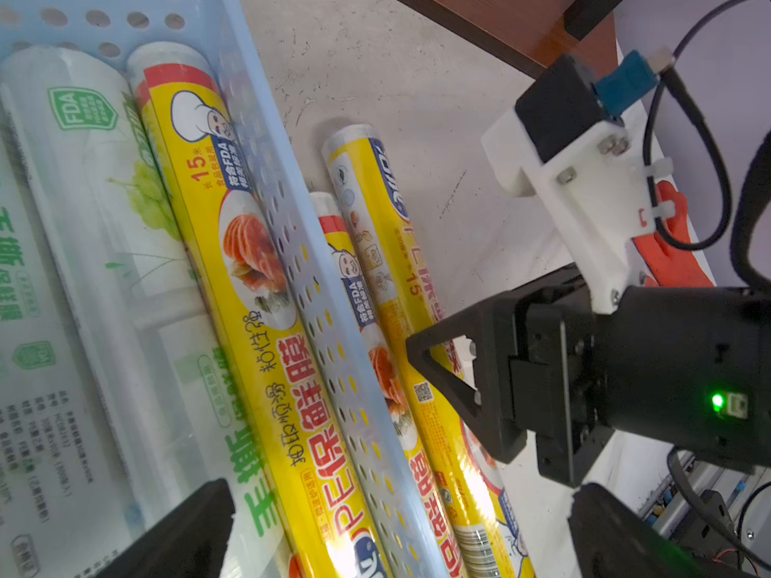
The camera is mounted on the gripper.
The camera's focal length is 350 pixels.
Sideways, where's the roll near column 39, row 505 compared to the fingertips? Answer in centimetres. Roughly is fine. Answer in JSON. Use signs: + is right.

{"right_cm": -13}

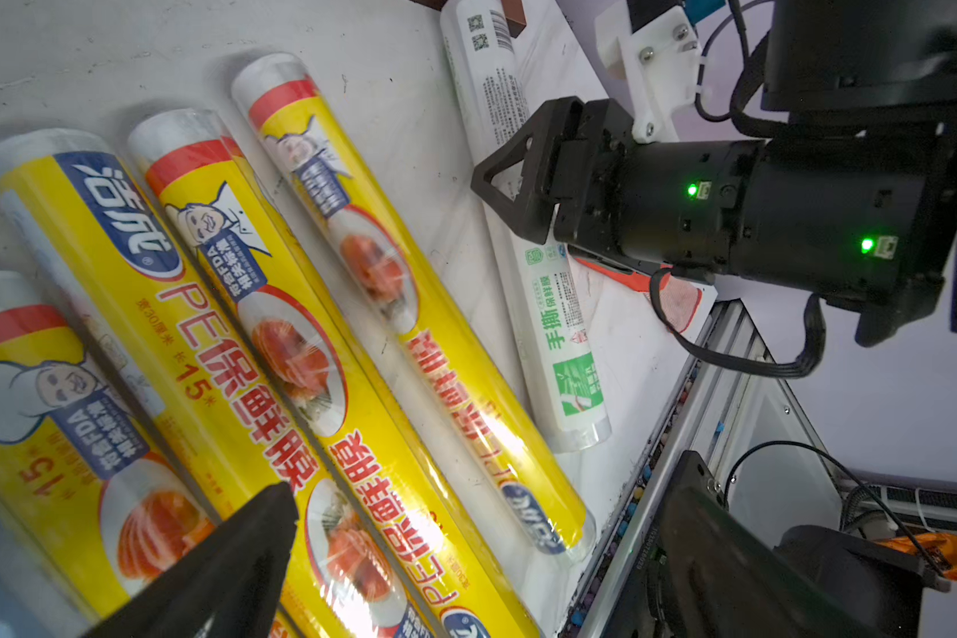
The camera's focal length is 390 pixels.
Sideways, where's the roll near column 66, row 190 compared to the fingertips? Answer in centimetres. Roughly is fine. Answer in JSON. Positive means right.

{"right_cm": -15}

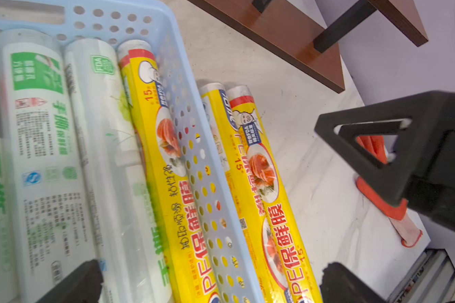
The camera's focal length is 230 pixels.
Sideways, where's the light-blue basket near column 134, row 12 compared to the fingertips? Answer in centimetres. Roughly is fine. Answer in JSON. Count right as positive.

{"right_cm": -8}

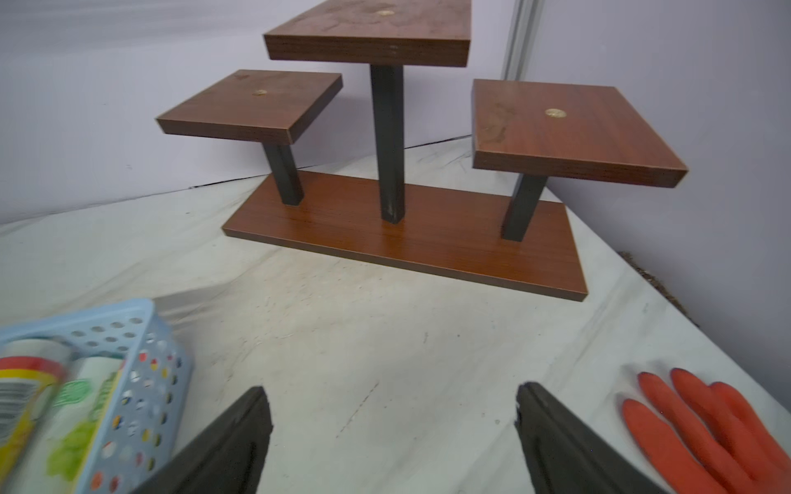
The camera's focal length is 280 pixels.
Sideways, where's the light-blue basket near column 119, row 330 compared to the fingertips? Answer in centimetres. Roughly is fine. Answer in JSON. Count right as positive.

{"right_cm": -24}

